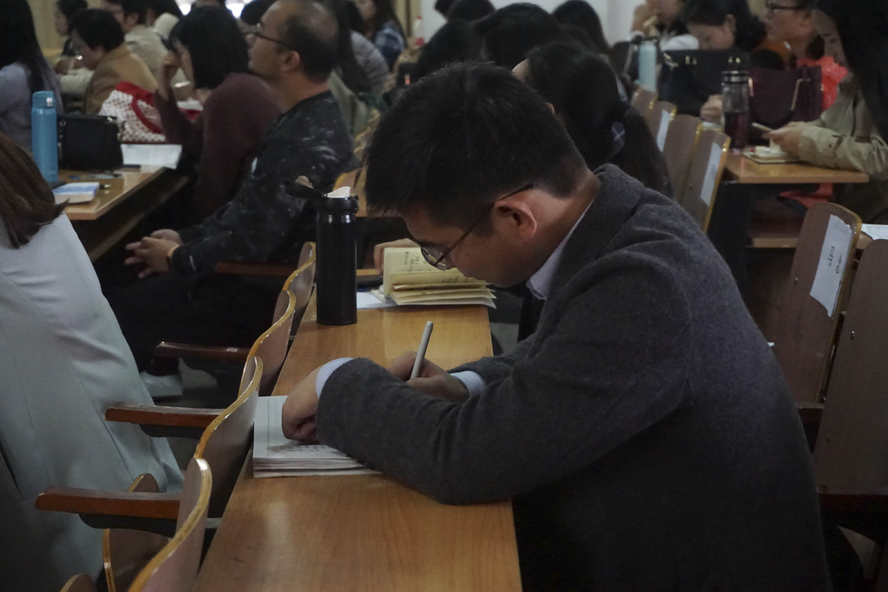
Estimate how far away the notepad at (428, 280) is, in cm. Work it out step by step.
Edge pixels: (381, 291), (492, 293)
True span ≈ 20.7 cm
Span in the image = sqrt((492 - 381)^2 + (293 - 291)^2) = 111 px
Focal length ≈ 1850 px
Distance from the camera = focal length * true span / span in the image = 1850 * 20.7 / 111 = 345.0 cm
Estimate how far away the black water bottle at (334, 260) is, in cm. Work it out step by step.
Edge pixels: (336, 197), (336, 325)
True span ≈ 22.3 cm
Span in the image = 325 - 197 = 128 px
Distance from the camera = focal length * true span / span in the image = 1850 * 22.3 / 128 = 322.3 cm
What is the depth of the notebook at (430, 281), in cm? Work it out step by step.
Edge pixels: (381, 289), (490, 290)
True span ≈ 20.3 cm
Span in the image = sqrt((490 - 381)^2 + (290 - 289)^2) = 109 px
Distance from the camera = focal length * true span / span in the image = 1850 * 20.3 / 109 = 344.5 cm
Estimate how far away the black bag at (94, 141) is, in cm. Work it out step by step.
Edge pixels: (58, 141), (120, 141)
True span ≈ 19.1 cm
Span in the image = 120 - 58 = 62 px
Distance from the camera = focal length * true span / span in the image = 1850 * 19.1 / 62 = 569.9 cm
